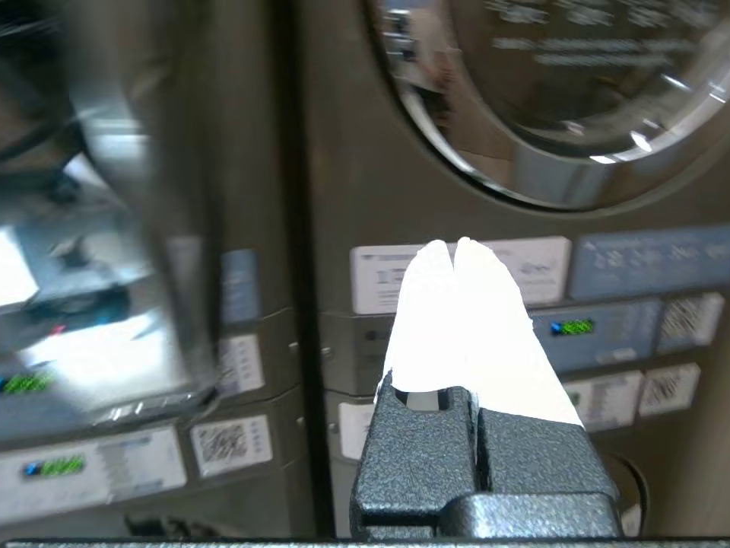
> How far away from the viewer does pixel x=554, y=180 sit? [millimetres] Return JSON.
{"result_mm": 610}
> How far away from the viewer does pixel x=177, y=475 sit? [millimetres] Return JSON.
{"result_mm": 735}
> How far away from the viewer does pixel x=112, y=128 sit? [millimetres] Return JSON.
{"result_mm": 540}
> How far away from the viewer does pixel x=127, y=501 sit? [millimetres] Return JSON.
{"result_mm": 731}
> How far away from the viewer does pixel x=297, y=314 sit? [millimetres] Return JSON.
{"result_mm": 709}
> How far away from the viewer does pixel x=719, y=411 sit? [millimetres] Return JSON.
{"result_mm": 861}
